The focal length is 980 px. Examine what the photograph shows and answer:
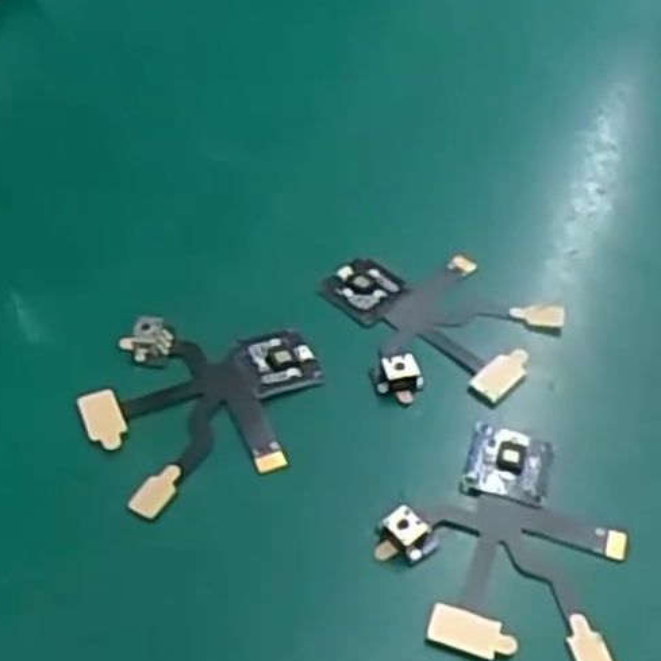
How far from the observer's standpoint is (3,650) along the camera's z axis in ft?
0.391

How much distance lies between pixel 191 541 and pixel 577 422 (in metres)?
0.061

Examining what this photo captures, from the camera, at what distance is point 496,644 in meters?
0.121

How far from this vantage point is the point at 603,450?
0.146 metres

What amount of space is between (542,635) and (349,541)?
28 mm

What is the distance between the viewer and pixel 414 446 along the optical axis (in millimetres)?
143

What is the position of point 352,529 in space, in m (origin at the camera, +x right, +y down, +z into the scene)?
(0.003, 0.027, 0.133)

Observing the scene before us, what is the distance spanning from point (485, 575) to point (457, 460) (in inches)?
0.73

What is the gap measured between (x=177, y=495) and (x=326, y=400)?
0.027 meters

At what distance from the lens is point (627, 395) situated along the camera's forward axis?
153 mm

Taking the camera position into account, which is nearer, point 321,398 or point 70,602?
point 70,602

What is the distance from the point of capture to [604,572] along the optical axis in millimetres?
130

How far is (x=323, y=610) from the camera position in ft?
0.409

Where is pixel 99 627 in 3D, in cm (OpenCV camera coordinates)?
(-2.9, 3.8, 12.2)

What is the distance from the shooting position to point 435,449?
14.3 centimetres

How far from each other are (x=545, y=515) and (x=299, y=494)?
1.35 inches

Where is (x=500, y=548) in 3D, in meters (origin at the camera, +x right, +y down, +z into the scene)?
(0.023, 0.030, 0.132)

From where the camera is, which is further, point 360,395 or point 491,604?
point 360,395

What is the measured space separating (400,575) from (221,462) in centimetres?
3.0

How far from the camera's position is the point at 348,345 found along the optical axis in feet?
0.510

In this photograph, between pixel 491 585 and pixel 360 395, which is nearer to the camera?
pixel 491 585
